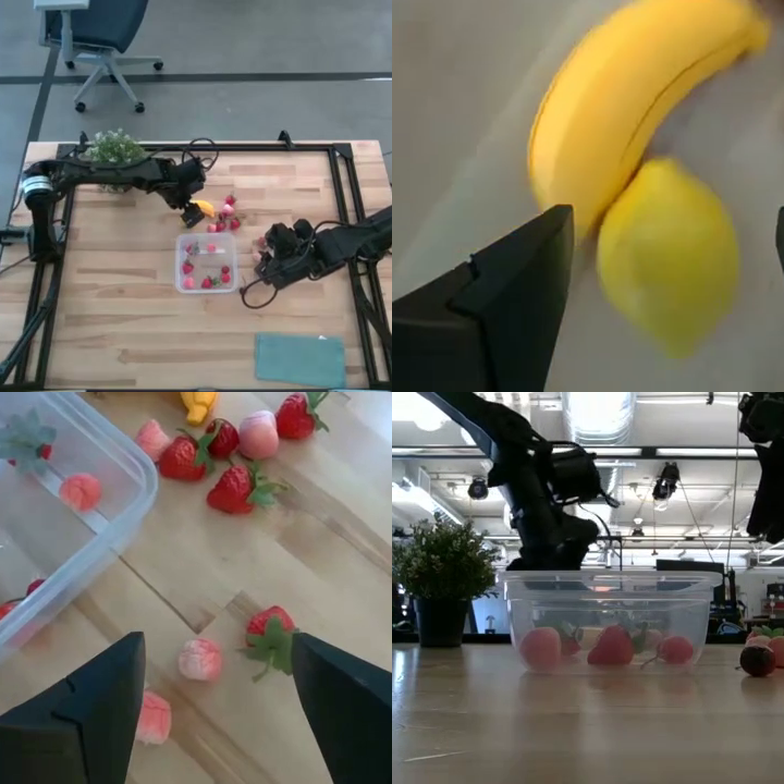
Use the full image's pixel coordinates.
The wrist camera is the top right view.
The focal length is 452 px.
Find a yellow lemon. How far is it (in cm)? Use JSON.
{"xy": [666, 256], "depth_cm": 12.9}
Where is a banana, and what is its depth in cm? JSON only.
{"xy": [633, 87], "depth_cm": 13.1}
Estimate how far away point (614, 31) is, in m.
0.131
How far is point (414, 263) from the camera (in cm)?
15.0
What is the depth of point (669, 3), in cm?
13.3
